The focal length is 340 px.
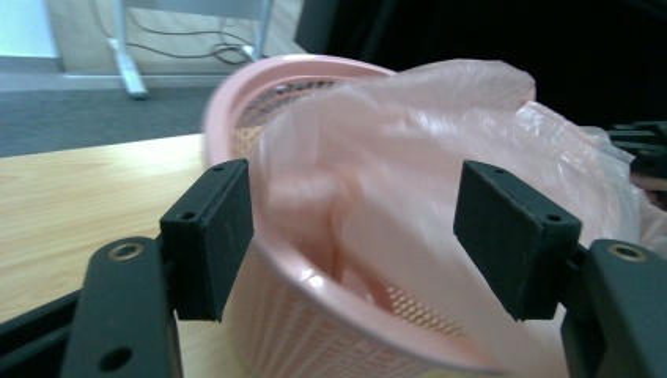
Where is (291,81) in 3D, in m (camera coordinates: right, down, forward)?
(-0.034, -0.089, 0.282)

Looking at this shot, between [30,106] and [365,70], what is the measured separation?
5.147 ft

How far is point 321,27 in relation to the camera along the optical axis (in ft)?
6.335

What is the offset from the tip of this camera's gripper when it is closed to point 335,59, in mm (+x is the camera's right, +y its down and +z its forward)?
(-2, -114, 204)

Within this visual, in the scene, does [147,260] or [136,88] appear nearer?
[147,260]

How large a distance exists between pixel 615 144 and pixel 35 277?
0.598 meters

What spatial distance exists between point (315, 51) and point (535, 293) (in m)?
2.164

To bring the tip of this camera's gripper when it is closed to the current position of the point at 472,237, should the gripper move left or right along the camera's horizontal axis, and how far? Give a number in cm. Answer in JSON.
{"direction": "right", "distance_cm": 3.6}

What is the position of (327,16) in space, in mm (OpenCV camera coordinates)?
(-29, -935, 1846)

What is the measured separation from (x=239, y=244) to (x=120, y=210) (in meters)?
0.401

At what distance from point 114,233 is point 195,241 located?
0.395m

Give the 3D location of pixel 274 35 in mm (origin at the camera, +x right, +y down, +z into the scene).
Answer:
(-434, -1132, 2509)

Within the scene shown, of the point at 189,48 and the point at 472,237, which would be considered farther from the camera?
the point at 189,48

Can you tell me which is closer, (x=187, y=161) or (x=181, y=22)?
(x=187, y=161)

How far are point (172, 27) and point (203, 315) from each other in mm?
2467

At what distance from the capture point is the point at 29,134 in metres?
1.214

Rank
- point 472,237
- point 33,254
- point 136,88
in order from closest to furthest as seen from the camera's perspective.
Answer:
point 472,237, point 33,254, point 136,88

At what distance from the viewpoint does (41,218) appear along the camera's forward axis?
379mm

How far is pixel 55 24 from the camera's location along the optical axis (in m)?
1.715

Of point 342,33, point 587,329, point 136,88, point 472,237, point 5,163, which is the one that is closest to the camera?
point 587,329

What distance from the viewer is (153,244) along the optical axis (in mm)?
72

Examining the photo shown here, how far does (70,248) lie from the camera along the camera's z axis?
366 mm

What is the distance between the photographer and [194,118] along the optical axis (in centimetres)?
156.9

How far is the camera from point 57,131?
126.4cm

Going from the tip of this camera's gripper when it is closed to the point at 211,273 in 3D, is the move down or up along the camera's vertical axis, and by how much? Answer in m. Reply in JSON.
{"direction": "down", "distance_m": 0.023}

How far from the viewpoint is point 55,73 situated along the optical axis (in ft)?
4.762

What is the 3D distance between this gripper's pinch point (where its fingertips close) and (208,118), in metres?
0.115
